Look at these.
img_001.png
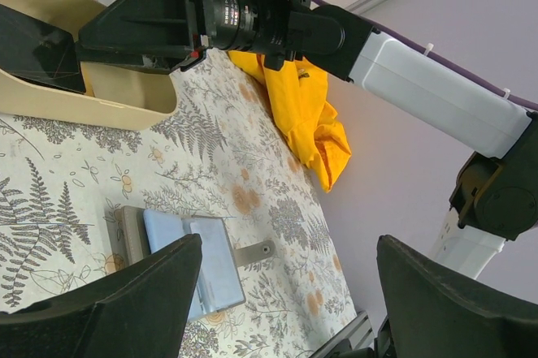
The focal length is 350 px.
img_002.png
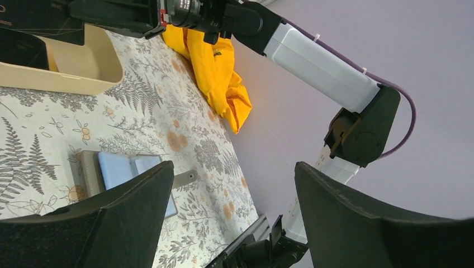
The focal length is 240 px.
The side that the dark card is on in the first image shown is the left.
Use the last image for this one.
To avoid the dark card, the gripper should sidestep right.
